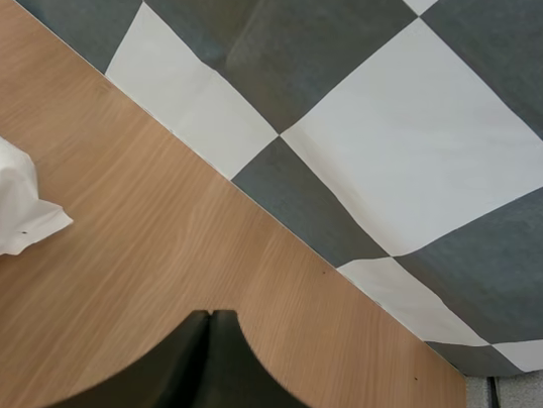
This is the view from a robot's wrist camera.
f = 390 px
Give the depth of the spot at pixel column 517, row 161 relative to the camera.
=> 27.1cm, roughly.
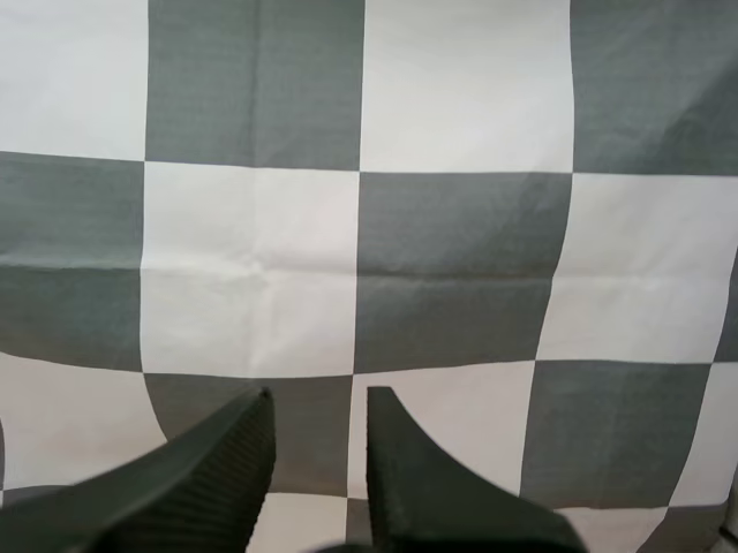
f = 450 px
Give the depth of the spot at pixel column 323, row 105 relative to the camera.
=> 31.1cm, roughly.
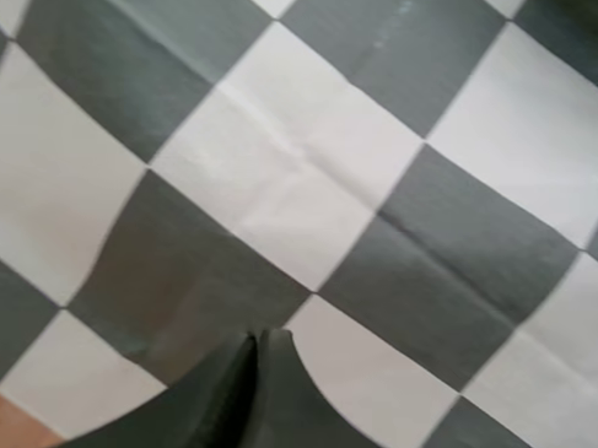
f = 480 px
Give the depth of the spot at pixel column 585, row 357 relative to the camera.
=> 38.5cm, roughly.
